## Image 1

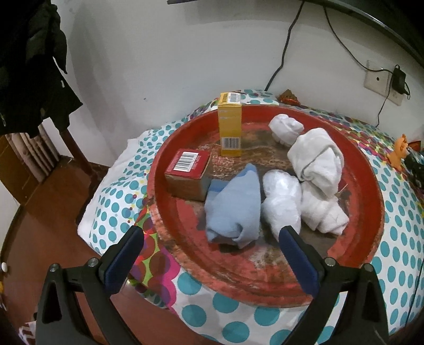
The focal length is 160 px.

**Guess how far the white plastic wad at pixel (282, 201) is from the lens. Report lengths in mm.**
142 millimeters

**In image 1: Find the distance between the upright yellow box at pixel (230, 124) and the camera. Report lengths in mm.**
207 millimeters

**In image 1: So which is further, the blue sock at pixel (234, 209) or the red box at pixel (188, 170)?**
the red box

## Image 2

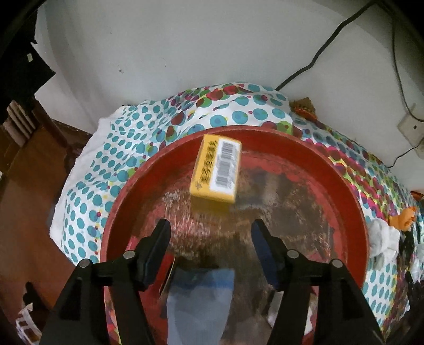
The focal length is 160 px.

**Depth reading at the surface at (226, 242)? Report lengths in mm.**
171 millimeters

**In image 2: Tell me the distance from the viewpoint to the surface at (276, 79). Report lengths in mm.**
260 millimeters

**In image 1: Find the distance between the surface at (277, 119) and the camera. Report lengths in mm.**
242 millimeters

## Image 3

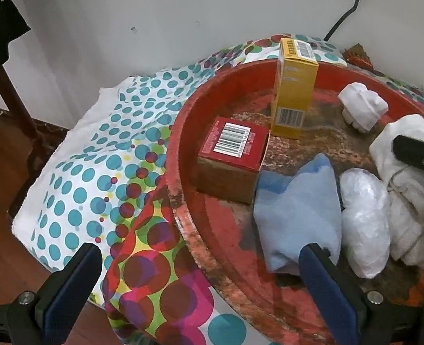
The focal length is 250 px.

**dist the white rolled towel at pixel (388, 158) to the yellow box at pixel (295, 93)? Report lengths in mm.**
98 millimeters

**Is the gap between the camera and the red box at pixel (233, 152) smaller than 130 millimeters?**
no

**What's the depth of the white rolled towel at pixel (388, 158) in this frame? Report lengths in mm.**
159 millimeters

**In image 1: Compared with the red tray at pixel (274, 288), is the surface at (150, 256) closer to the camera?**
no

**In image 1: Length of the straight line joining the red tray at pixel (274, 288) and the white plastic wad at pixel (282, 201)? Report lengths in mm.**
85 millimeters

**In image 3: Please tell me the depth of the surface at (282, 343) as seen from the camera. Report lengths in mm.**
96 millimeters

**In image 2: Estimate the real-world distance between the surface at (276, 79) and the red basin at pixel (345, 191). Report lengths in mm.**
238 millimeters

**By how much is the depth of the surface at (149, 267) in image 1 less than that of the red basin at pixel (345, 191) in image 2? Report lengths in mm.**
26 millimeters

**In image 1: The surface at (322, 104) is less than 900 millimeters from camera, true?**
yes

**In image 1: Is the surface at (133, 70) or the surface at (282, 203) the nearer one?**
the surface at (282, 203)

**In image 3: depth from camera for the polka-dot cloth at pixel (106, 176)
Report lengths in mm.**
337 millimeters

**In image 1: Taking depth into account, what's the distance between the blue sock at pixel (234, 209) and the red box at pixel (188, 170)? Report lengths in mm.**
70 millimeters

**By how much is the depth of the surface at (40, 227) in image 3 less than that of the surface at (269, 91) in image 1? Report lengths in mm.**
77 millimeters

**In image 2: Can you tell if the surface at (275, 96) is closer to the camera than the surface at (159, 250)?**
no

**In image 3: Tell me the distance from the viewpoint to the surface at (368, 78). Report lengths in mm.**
263 millimeters

